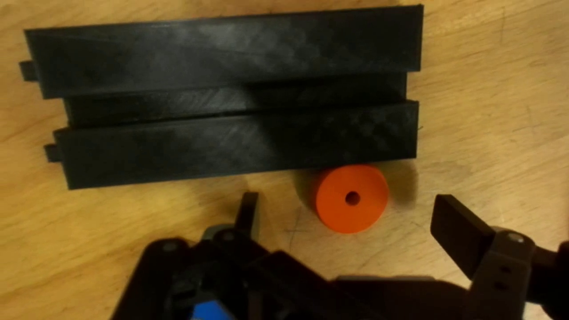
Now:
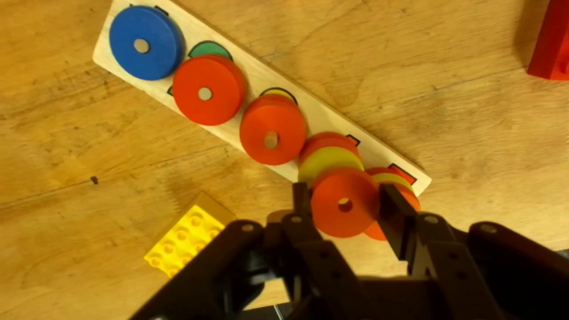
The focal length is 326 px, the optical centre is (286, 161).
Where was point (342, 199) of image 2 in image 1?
moved
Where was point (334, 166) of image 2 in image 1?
moved
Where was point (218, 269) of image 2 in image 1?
on the gripper
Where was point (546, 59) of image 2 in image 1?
out of view
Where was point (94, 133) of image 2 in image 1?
out of view
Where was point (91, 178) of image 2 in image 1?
out of view
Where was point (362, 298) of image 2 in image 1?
on the gripper
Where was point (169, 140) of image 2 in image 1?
out of view
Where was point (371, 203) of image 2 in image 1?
moved
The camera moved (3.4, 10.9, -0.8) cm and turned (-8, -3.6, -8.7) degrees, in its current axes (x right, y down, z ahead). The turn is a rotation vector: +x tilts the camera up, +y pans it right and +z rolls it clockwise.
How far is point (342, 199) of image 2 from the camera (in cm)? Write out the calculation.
Same point in image 1: it moved, so can't triangulate
Depth by eye ~ 16.0 cm
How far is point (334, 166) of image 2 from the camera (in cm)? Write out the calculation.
Same point in image 1: it moved, so can't triangulate
Depth by eye ~ 16.9 cm
